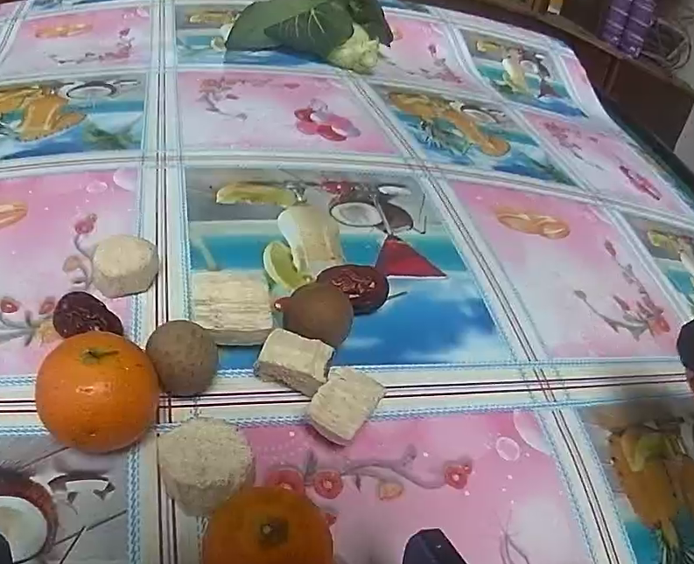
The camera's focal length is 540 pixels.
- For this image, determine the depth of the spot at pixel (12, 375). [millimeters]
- I'd say 150 mm.
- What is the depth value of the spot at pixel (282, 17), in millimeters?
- It's 413 mm away.
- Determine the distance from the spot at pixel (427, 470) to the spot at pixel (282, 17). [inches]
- 15.0 in or so.
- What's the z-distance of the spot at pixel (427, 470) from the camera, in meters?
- I'd estimate 0.162 m.
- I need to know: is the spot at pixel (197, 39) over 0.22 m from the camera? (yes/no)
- Yes.
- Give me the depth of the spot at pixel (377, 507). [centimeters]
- 14.7 cm or so.
